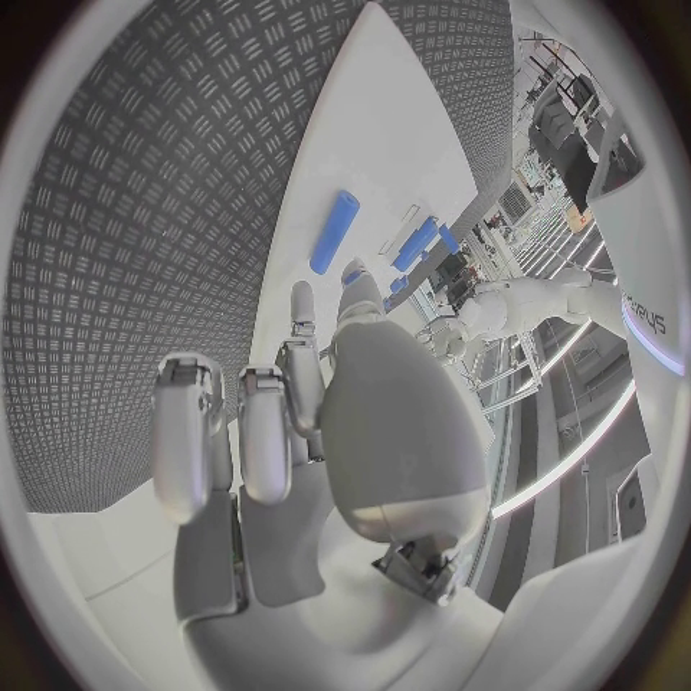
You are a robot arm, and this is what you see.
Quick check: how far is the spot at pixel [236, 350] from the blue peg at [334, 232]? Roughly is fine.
Roughly 13 cm
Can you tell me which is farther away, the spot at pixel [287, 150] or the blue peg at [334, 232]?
The blue peg at [334, 232]
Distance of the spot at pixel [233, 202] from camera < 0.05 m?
No
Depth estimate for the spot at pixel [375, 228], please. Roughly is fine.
Roughly 16 cm
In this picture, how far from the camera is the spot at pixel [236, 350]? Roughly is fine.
Roughly 18 cm
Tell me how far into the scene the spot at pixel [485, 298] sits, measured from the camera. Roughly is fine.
Roughly 37 cm
